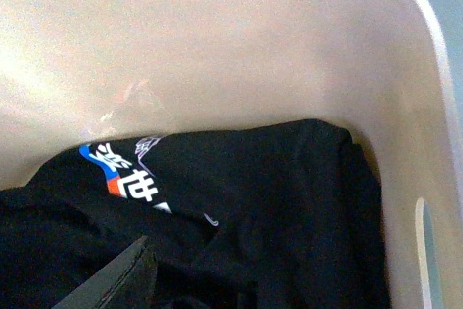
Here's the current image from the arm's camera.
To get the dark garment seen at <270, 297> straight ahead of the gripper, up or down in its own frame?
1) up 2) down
2
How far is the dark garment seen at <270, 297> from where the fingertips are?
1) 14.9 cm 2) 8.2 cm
1
